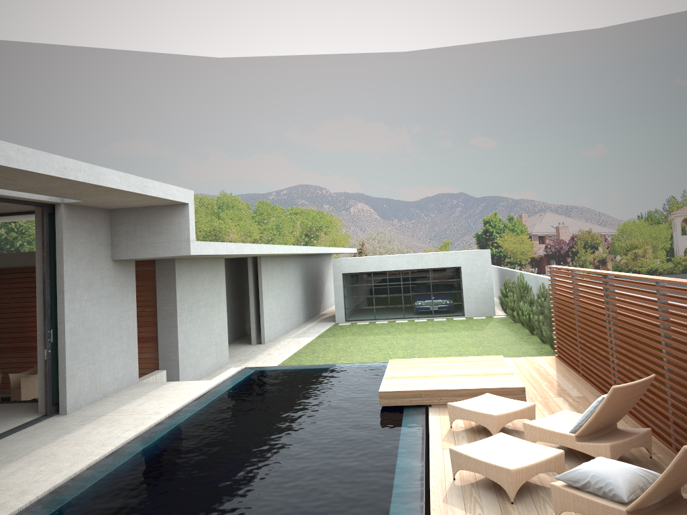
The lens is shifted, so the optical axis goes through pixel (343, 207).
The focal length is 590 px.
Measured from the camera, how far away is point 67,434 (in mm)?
7997

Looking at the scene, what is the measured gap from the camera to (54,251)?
371 inches

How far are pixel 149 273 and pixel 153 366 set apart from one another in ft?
6.97

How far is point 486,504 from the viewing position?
16.4 ft

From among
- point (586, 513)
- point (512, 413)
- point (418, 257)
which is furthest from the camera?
point (418, 257)

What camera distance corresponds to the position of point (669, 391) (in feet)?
19.5

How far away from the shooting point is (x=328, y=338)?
68.3ft

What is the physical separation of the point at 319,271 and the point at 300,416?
23.0 metres

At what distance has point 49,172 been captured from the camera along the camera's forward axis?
21.9ft

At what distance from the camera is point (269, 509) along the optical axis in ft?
17.0

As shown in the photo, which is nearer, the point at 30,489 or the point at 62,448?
the point at 30,489

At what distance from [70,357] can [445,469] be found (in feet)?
20.6

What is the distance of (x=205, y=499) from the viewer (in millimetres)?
5491

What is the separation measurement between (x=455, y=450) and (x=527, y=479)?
0.71 meters

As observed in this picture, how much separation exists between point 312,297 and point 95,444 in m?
21.4

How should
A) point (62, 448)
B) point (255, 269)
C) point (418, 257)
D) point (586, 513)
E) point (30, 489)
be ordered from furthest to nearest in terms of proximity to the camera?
point (418, 257), point (255, 269), point (62, 448), point (30, 489), point (586, 513)

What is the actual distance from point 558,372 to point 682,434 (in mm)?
4319

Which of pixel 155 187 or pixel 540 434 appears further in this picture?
pixel 155 187

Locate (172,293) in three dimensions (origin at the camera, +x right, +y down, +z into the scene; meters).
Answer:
(-3.84, 1.93, 13.34)

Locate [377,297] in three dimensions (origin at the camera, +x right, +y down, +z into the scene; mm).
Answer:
(1473, 3899, 25774)

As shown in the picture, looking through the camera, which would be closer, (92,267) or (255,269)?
(92,267)

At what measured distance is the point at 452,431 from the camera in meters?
7.08

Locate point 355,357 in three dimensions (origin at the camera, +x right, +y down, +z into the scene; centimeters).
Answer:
(34, 412, 1628)
